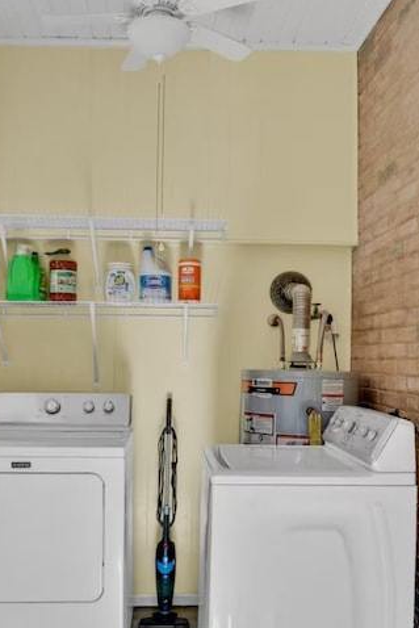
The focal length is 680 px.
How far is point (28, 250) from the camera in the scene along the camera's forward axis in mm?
3267

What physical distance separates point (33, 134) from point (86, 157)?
273 mm

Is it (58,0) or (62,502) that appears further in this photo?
(58,0)

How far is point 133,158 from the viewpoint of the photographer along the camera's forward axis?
331 centimetres

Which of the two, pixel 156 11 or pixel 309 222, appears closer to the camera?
pixel 156 11

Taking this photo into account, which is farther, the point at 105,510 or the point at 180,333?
the point at 180,333

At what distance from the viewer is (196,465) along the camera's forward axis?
331 cm

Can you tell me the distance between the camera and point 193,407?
130 inches

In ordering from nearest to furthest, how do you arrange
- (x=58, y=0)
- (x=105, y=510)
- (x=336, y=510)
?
(x=336, y=510) → (x=105, y=510) → (x=58, y=0)

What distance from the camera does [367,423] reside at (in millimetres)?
2343

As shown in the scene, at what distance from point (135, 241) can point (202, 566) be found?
1.66 meters

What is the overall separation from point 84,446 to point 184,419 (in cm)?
92

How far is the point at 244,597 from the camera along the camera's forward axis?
2.02 m

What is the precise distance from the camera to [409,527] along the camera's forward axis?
2040 millimetres

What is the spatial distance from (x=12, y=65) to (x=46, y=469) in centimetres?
202

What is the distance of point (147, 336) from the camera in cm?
332

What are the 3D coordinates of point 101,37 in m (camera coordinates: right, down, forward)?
(-0.51, -1.30, 3.27)

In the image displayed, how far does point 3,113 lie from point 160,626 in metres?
2.48

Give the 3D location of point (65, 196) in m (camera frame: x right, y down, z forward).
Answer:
(-0.69, -0.56, 3.28)

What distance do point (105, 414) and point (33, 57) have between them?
1.76 meters

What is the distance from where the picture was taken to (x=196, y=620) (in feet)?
9.95

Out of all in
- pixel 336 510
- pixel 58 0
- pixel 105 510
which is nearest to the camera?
pixel 336 510

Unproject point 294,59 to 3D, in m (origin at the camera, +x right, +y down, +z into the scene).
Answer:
(0.42, -1.25, 3.40)
